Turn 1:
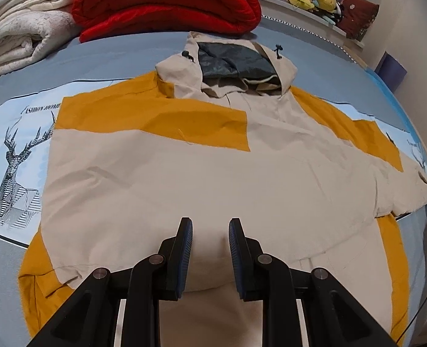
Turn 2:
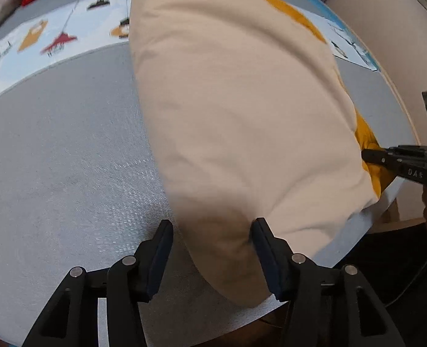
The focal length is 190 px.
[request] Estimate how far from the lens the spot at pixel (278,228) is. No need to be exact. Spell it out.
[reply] thirteen centimetres
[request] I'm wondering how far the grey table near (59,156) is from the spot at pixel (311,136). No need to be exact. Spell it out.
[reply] twenty-three centimetres
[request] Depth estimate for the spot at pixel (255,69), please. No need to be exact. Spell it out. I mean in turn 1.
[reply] twenty-seven centimetres
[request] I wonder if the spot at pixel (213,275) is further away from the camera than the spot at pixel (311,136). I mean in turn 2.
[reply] no
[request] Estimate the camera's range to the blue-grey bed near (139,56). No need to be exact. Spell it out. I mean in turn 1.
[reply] thirty-three centimetres
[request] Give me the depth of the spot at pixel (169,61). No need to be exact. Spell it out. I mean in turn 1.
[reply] twenty-four centimetres
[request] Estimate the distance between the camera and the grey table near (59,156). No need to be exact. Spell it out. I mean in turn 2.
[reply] thirteen centimetres
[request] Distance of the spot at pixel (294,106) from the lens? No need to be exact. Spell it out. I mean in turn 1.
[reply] twenty-nine centimetres
